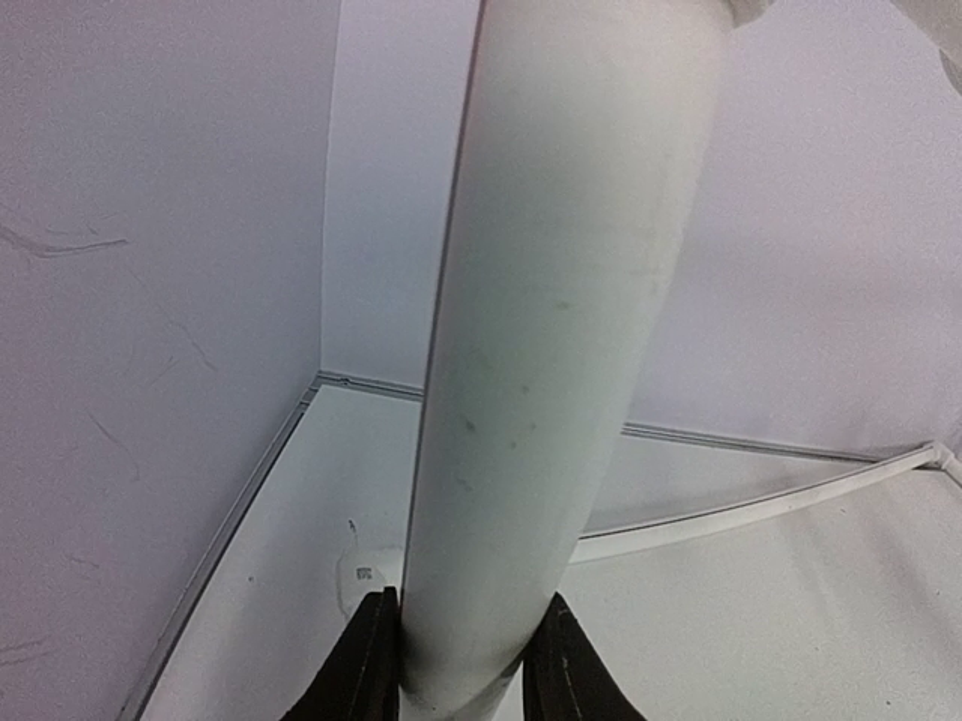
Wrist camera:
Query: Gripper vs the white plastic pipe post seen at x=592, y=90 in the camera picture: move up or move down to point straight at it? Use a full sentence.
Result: To face the white plastic pipe post seen at x=592, y=90 head-on, the arm should shift in its camera frame up.
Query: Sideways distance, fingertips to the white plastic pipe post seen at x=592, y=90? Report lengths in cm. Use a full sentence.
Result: Laterally, the white plastic pipe post seen at x=592, y=90 lies away from the gripper tips by 1.1 centimeters to the right.
